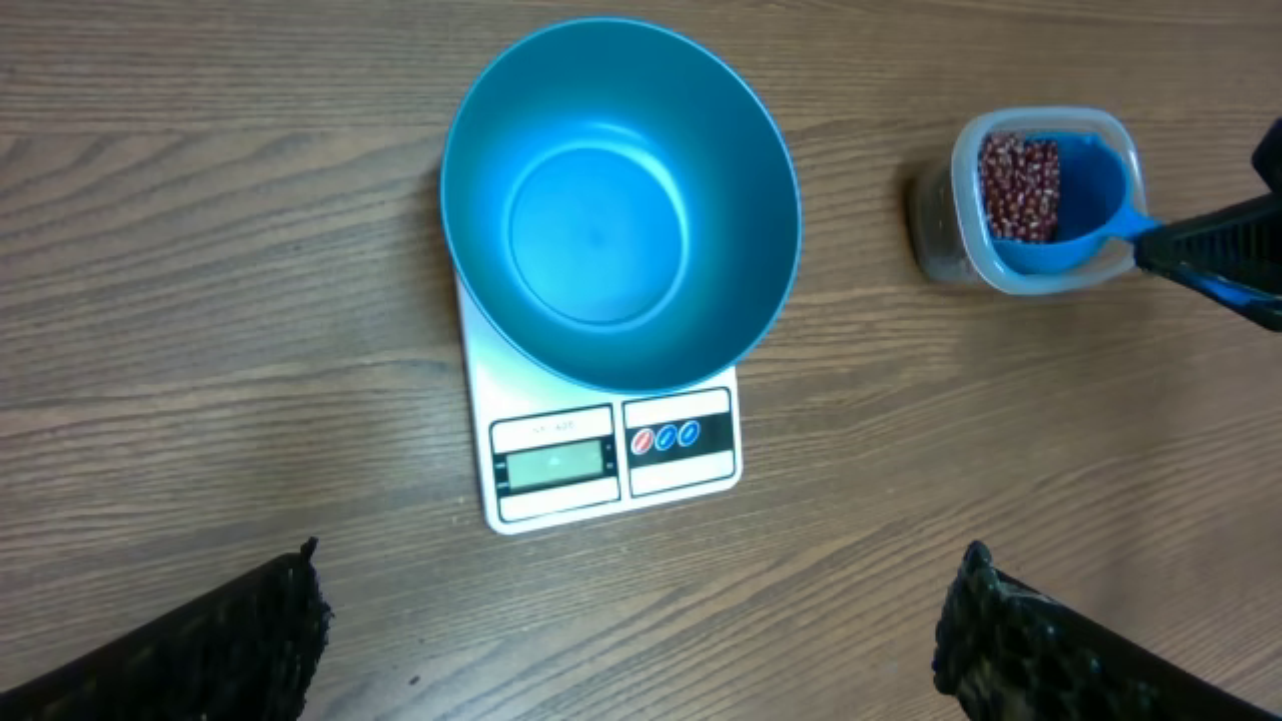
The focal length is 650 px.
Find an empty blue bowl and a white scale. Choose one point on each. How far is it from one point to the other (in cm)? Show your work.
Empty blue bowl: at (619, 201), depth ≈ 35.2 cm
White scale: at (613, 449), depth ≈ 36.1 cm
Difference across the image ≈ 13.5 cm
Depth difference = 36.1 − 35.2 = 0.9 cm
Distance = √(difference across the image² + depth difference²) = √(13.5² + 0.9²) = 13.5 cm
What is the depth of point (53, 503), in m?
0.29
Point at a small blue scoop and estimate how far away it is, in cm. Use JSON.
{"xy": [1074, 211], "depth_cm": 43.1}
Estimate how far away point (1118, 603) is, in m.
0.52
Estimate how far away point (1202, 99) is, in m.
0.60
